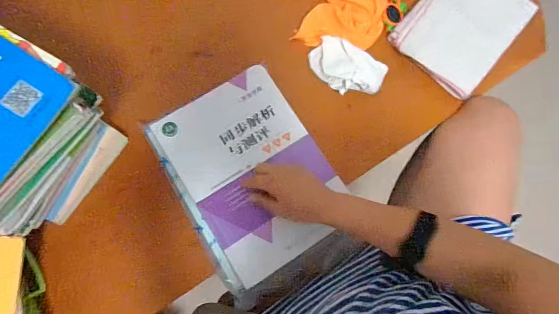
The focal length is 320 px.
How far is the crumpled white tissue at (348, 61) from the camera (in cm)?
57.6
